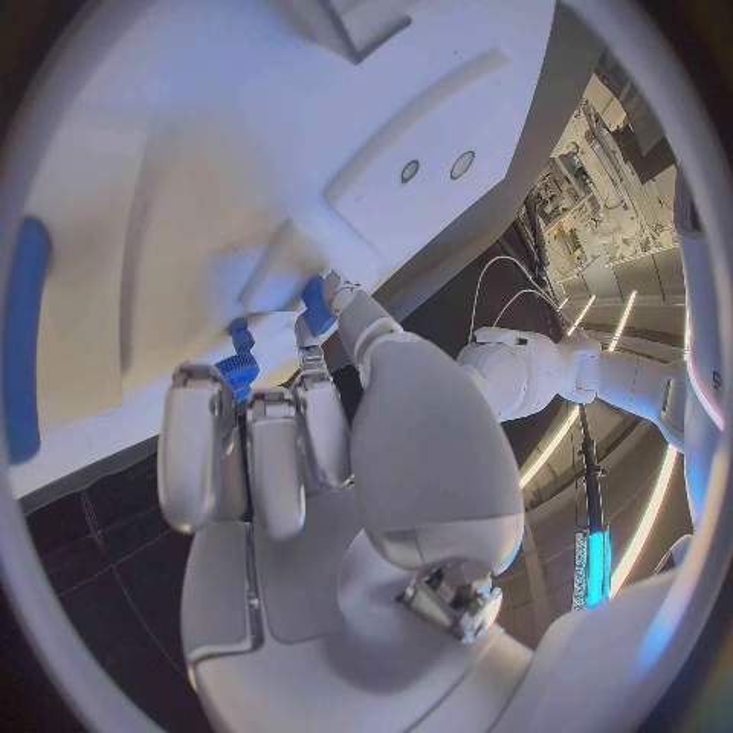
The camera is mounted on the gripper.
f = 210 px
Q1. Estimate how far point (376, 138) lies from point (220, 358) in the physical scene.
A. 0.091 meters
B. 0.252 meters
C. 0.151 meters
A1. C

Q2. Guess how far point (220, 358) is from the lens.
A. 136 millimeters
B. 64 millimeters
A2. A

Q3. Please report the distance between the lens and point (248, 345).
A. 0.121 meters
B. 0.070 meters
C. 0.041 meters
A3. A

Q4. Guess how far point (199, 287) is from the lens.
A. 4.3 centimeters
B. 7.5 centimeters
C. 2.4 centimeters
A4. B

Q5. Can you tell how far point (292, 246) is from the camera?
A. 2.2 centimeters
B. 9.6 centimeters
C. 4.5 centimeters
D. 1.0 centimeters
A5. B

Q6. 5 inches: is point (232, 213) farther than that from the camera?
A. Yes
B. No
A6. B

